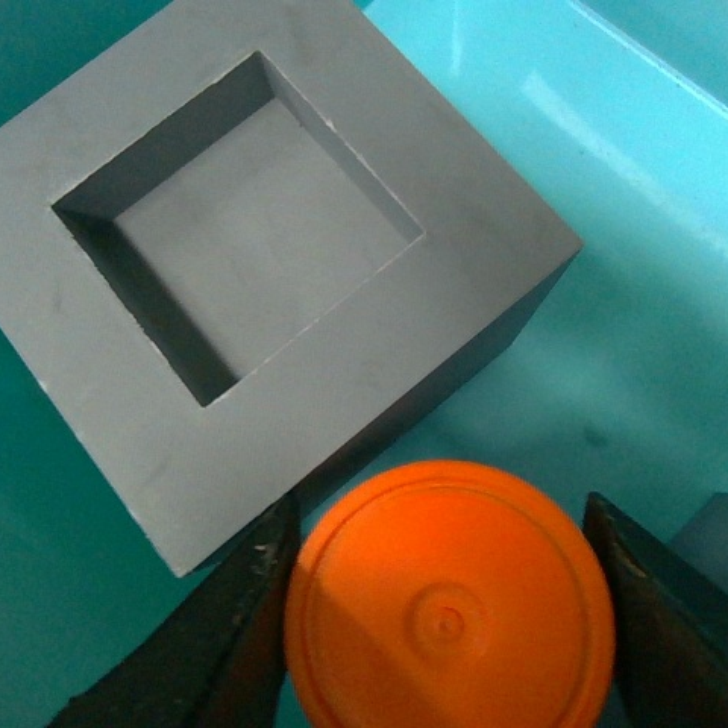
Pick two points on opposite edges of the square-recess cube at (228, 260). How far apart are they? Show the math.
True span ≈ 8.9 cm
Edge pixels: (48, 392), (446, 103)
Apparent span = √((446 - 48)² + (392 - 103)²) = 492 px
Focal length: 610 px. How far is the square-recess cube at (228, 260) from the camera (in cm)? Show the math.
Distance = focal length · true span / apparent span = 610 · 8.9 / 492 = 11.0 cm
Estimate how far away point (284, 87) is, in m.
0.12
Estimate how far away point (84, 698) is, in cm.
6.0
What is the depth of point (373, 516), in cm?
8.5
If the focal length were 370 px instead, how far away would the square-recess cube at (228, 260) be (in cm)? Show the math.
Distance = focal length · true span / apparent span = 370 · 8.9 / 492 = 6.7 cm
